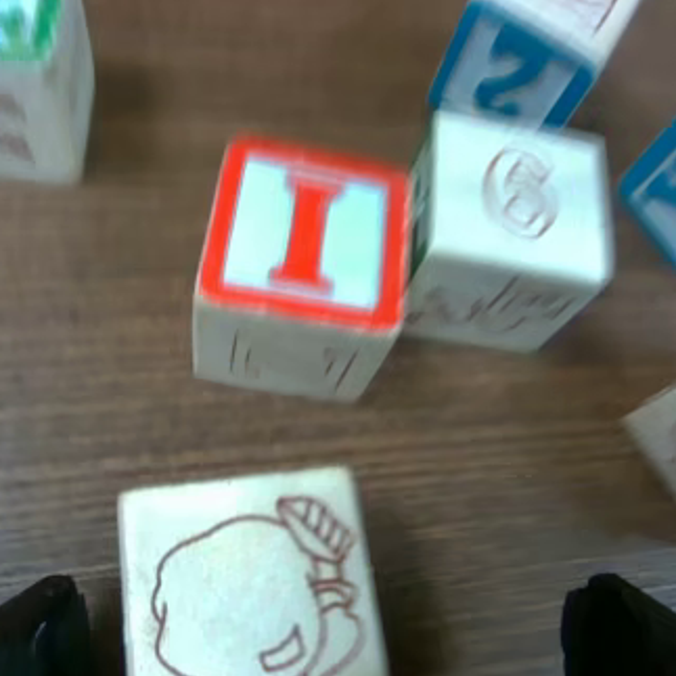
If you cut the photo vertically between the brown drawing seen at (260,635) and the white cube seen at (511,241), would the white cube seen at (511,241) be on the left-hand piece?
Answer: no
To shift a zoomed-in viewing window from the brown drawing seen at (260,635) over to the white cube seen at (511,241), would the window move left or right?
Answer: right
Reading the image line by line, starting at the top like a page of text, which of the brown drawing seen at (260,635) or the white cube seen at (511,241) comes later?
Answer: the brown drawing
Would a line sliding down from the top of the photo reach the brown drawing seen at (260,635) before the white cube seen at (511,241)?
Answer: no
